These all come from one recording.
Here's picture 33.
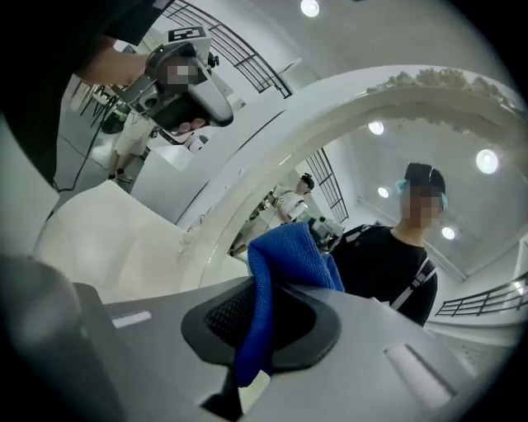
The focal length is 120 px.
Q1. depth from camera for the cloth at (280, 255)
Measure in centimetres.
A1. Approx. 9.7 cm.

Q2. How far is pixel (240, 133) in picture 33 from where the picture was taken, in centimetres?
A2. Approx. 99.4 cm.

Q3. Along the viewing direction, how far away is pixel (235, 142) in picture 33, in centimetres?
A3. Approx. 102.0 cm.

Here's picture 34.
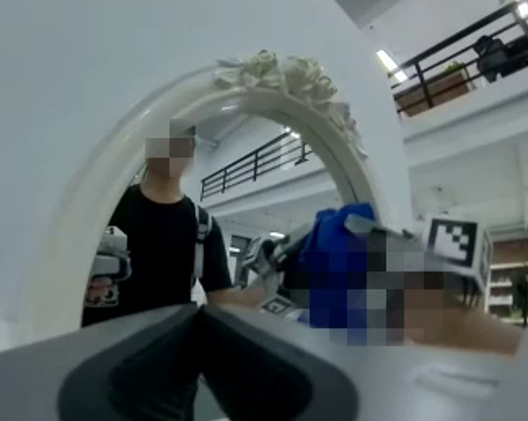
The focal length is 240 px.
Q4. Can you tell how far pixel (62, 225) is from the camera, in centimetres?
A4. Approx. 15.0 cm.

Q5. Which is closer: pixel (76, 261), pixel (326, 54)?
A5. Pixel (76, 261).

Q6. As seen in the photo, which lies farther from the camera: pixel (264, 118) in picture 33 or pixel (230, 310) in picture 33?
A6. Pixel (264, 118) in picture 33.

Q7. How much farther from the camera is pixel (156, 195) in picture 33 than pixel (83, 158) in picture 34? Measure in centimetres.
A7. 81.8 cm.

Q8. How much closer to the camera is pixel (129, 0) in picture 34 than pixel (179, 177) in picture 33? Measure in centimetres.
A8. 78.1 cm.

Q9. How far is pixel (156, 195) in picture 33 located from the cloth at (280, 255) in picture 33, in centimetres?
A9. Approx. 140.1 cm.

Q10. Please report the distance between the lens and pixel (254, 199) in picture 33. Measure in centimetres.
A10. Approx. 26.8 cm.

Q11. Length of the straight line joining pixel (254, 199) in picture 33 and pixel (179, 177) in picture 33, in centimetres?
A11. Approx. 109.4 cm.

